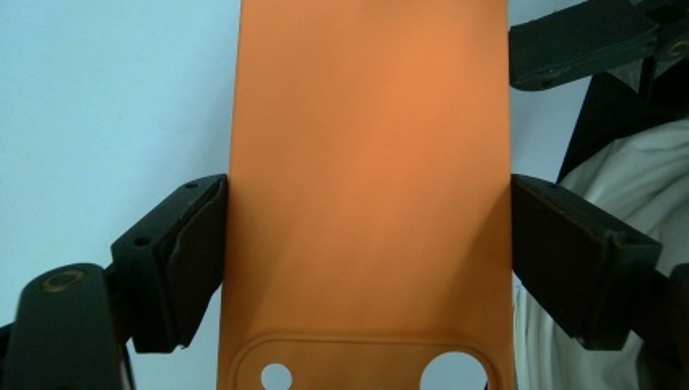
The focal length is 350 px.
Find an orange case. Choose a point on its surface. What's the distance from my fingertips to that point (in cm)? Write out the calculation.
Where the fingertips would meet: at (376, 201), depth ≈ 11.2 cm
Orange case: at (366, 288), depth ≈ 8.3 cm
Ahead = object depth − fingertip depth = 8.3 − 11.2 = -2.9 cm
Right of the fingertips ≈ -0.5 cm
Down from the fingertips ≈ 2.0 cm
Distance = √(ahead² + right² + down²) = √((-2.9)² + (-0.5)² + 2.0²) = 3.6 cm
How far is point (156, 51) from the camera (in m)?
0.215
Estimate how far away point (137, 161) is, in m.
0.208
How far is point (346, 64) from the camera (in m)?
0.088
